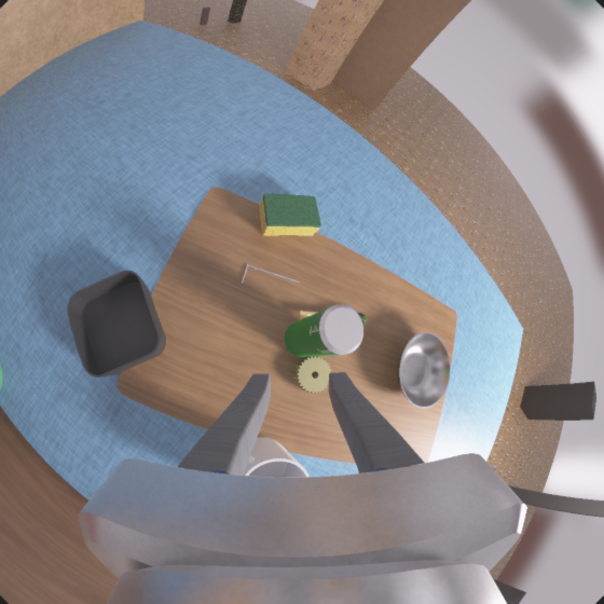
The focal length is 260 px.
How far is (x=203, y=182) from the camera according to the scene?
0.388m

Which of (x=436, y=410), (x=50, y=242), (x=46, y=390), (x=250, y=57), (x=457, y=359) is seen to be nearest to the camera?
(x=46, y=390)

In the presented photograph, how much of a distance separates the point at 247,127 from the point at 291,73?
5.920 feet

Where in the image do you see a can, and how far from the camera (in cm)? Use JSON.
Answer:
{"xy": [326, 332], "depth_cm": 25.9}

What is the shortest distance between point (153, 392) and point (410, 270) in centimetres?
50.5

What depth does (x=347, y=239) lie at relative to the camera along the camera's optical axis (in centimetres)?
46.2

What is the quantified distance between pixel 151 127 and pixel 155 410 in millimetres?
501

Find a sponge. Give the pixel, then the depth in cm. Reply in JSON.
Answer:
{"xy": [289, 215], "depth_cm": 38.5}

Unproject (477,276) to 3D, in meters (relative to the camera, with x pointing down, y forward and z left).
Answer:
(-0.069, 0.601, -0.477)

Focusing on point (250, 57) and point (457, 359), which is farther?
point (250, 57)

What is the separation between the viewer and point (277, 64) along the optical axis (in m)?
1.545

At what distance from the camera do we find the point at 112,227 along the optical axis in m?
0.320

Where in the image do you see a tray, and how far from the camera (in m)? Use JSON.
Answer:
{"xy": [115, 325], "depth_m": 0.296}

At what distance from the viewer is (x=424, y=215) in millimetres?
566

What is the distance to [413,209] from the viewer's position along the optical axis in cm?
55.4

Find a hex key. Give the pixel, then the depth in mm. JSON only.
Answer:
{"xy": [265, 272], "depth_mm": 391}

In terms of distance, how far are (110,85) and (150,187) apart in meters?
0.388

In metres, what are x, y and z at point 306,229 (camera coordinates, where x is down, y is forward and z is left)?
(-0.115, 0.405, -0.008)

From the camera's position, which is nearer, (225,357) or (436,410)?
(225,357)

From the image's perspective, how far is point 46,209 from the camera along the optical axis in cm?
27.6

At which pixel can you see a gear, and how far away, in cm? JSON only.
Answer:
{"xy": [317, 378], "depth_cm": 36.8}

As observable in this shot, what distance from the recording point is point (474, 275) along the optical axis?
0.595 metres

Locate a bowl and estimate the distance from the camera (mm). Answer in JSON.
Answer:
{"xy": [424, 370], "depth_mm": 458}
